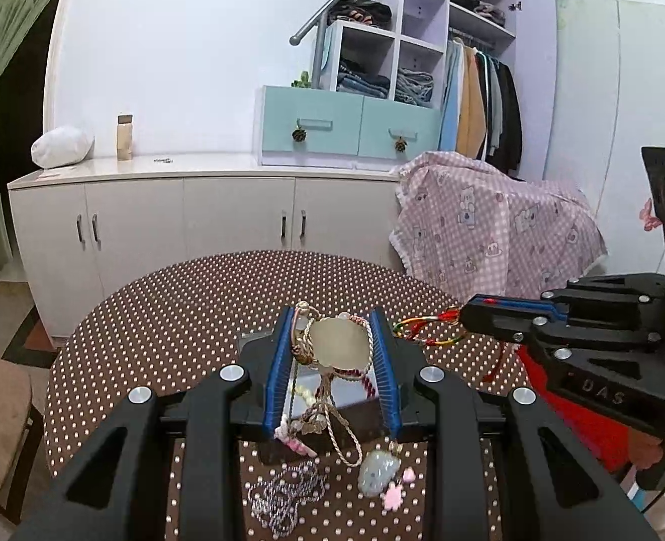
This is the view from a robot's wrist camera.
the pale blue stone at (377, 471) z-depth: 20.6 centimetres
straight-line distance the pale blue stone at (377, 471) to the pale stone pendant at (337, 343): 16.5 centimetres
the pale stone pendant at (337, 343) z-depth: 11.3 centimetres
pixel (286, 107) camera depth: 95.3 centimetres
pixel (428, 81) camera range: 111.2 centimetres
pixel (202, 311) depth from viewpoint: 37.6 centimetres
